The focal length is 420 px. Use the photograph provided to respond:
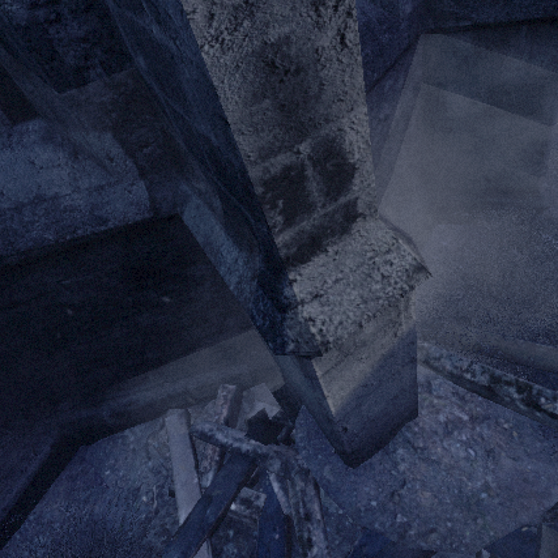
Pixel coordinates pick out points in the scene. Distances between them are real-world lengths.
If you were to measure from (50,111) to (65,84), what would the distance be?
1.23 ft

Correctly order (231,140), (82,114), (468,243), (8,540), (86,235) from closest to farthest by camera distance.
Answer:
(231,140) → (82,114) → (86,235) → (8,540) → (468,243)

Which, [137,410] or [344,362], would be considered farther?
[137,410]

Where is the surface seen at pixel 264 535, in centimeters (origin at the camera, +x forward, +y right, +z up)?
(339, -8, -189)

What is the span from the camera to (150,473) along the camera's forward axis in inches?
159

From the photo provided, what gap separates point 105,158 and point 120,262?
2.39 feet

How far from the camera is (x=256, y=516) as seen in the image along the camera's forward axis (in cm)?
348

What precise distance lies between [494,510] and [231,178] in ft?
8.71

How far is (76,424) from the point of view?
14.0 ft

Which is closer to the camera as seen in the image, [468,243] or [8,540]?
[8,540]

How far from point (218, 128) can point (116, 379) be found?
10.6 feet

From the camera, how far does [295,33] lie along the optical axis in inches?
43.3

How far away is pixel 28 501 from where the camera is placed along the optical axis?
4144 mm

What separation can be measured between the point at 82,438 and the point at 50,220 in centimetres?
257

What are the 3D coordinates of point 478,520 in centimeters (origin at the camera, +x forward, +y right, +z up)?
(266, 125, -148)

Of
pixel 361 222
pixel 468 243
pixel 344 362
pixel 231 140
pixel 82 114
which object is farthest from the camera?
pixel 468 243

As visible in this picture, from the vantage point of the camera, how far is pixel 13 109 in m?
2.58

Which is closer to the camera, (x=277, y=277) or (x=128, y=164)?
(x=277, y=277)

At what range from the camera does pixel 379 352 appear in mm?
2226

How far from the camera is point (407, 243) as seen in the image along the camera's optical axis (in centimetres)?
185

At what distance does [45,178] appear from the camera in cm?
264

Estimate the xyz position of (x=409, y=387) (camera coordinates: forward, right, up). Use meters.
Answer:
(2.78, 0.87, -0.70)

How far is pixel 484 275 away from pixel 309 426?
229 cm
